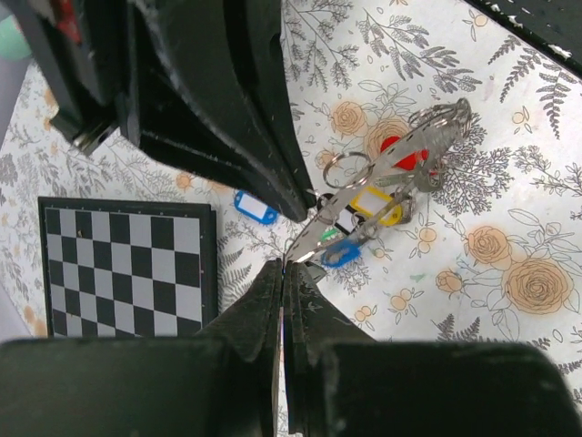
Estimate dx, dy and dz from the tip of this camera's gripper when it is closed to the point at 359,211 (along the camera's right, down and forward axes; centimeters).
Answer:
(5.6, -2.6, 16.5)

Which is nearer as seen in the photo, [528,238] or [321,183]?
[528,238]

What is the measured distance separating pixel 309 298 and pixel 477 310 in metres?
0.234

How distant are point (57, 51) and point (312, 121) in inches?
10.00

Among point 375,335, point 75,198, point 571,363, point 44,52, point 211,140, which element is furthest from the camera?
point 75,198

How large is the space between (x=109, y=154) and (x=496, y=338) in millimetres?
462

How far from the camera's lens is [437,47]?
0.286 metres

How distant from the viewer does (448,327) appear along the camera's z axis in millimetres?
299

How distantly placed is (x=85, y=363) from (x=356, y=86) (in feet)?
1.050

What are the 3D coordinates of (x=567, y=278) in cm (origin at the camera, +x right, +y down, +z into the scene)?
(18.6, 4.0, 25.7)

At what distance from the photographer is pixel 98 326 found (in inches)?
19.60

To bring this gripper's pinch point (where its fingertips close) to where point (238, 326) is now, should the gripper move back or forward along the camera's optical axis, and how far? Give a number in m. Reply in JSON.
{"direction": "back", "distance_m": 0.066}

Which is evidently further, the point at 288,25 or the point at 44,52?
the point at 288,25

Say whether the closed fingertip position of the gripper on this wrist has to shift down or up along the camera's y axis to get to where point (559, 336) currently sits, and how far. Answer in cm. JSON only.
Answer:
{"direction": "down", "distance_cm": 6.0}

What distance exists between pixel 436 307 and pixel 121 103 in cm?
26.4

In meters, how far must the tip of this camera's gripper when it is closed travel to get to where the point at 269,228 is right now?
0.227

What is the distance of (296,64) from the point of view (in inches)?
13.63

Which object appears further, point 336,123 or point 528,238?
point 336,123

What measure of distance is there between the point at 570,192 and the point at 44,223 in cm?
60.2

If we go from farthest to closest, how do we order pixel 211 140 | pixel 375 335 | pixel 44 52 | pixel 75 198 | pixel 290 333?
1. pixel 75 198
2. pixel 375 335
3. pixel 211 140
4. pixel 44 52
5. pixel 290 333

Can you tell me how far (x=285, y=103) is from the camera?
0.475ft

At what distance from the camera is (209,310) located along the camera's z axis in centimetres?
39.6

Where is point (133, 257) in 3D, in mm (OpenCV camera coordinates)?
(-181, 45, 449)

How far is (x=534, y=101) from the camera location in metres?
0.258

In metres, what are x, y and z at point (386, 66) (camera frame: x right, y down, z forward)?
(0.075, -0.119, 0.307)

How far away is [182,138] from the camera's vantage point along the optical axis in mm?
157

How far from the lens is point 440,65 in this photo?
28.6 cm
